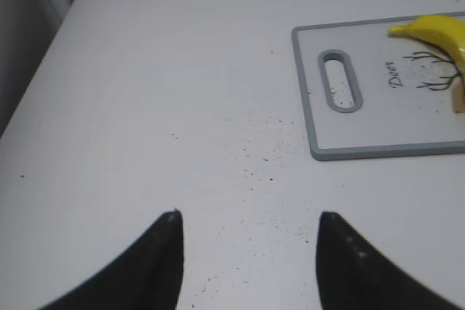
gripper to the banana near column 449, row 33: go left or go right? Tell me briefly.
Hmm, right.

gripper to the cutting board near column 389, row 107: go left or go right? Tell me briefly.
Hmm, right.

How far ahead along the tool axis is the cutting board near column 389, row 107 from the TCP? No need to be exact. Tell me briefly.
The cutting board near column 389, row 107: 314 millimeters.

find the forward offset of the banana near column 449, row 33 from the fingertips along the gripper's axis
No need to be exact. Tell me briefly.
Around 369 millimeters forward.

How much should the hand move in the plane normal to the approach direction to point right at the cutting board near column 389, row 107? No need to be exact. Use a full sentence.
It's 159 millimeters right and 44 millimeters down in the gripper's frame.

